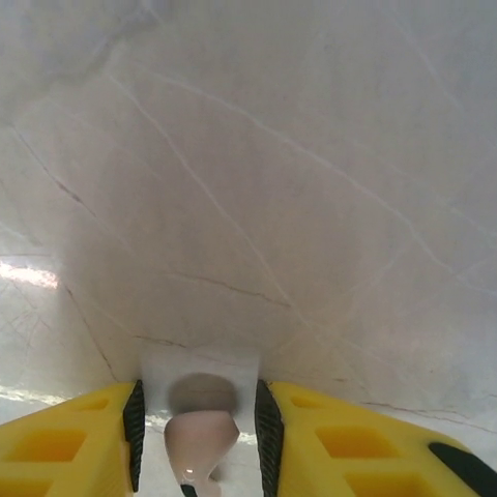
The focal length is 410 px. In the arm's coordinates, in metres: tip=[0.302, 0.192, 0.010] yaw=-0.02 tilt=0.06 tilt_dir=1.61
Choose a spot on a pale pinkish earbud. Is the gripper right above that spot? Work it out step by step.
Pale pinkish earbud: at (199, 437)
Going straight down, the gripper lands at: (199, 403)
Error right in the image ≈ 0.000 m
Error up in the image ≈ -0.004 m
Image right, in the arm's axes = (cos(yaw), sin(yaw)) = (cos(-0.02), sin(-0.02)) = (1.000, -0.020)
Image up, in the arm's axes = (-sin(yaw), cos(yaw)) = (0.020, 1.000)
Move = error right × image right + error up × image up = 0.000 × (1.000, -0.020) + (-0.004) × (0.020, 1.000) = (0.000, -0.004) m
New position = tip + move = (0.302, 0.192) + (0.000, -0.004) = (0.302, 0.188) m
Distance to move = √(0.000² + (-0.004)²) = 0.004 m
Lined up (within 0.02 m)? 0.004 < 0.02, so yes
